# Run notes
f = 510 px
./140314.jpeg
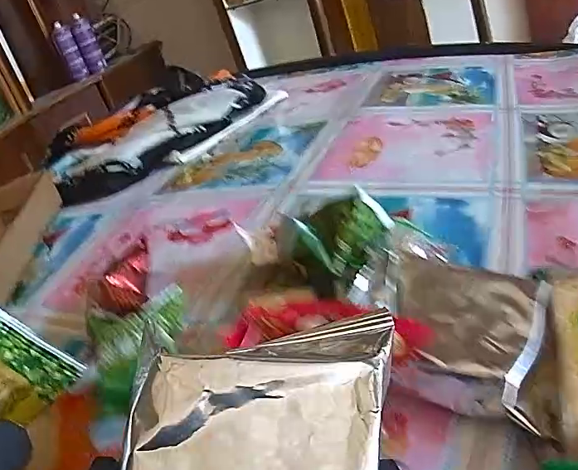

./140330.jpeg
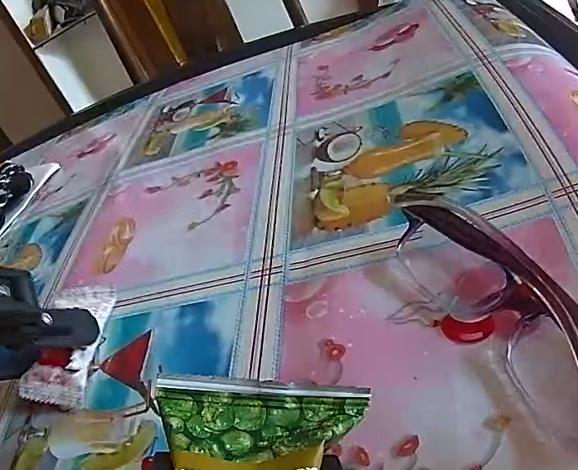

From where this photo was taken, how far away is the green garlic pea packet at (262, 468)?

9.9 centimetres.

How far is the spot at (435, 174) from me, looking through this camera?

25.5 centimetres.

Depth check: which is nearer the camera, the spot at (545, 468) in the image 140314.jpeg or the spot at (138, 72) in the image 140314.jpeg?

The spot at (545, 468) in the image 140314.jpeg.

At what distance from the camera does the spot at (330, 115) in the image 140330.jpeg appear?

34.7 centimetres.

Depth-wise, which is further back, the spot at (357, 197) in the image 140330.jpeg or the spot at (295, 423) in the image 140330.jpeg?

The spot at (357, 197) in the image 140330.jpeg.

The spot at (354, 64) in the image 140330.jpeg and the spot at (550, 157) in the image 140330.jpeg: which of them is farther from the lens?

The spot at (354, 64) in the image 140330.jpeg.

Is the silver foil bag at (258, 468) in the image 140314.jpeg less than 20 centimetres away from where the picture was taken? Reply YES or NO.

YES.

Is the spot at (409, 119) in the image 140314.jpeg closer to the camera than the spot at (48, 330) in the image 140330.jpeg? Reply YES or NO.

NO.

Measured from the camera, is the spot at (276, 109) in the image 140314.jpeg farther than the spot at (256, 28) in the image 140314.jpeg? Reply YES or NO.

NO.

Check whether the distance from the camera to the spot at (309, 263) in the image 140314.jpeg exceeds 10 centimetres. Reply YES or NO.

YES.

